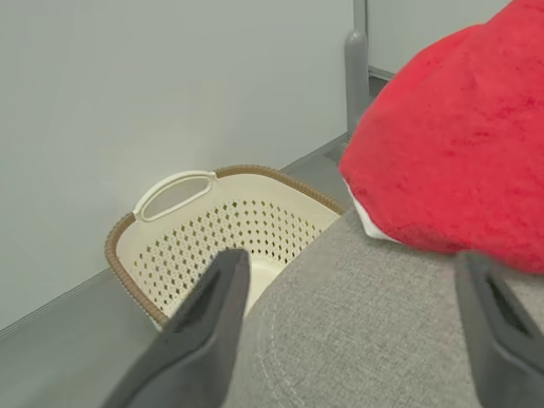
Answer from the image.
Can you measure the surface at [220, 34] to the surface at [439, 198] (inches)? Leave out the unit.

18.6

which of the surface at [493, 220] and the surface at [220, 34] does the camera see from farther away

surface at [220, 34]

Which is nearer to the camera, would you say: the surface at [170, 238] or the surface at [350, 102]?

surface at [170, 238]

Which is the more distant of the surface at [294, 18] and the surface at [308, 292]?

surface at [294, 18]

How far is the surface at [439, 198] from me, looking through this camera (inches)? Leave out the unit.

9.2

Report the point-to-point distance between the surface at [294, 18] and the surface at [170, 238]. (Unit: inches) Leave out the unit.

13.2

